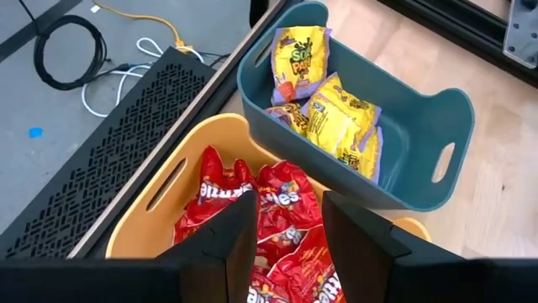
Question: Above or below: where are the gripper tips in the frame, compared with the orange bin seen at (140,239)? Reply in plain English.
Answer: The gripper tips appear above the orange bin seen at (140,239) in the frame.

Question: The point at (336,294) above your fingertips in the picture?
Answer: No.

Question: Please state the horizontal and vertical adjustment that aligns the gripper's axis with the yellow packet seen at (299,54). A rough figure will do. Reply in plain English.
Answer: Approximately 1in to the right and 2in up.

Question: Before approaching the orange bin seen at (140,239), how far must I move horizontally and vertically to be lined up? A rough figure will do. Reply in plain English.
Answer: Move 4in to the left and 3in down.

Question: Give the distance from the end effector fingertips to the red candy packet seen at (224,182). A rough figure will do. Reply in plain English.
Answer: I estimate 5in.

